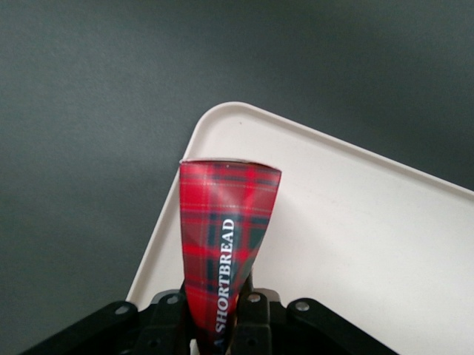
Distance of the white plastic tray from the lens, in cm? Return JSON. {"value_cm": 24.6}
